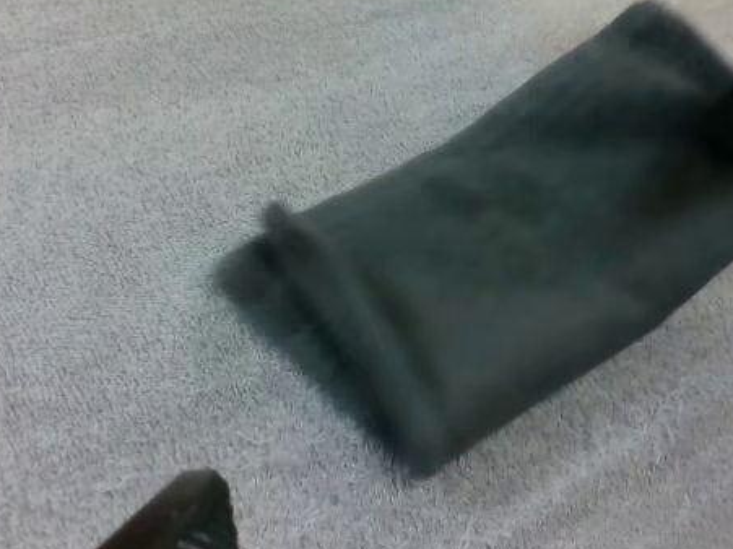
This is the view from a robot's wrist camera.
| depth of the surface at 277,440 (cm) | 37.5 |
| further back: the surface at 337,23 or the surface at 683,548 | surface at 337,23 |
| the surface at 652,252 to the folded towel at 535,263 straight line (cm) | 6.7 |
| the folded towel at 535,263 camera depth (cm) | 44.2 |
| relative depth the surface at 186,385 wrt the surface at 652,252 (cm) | -8.7 |
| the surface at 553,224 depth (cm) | 46.0 |
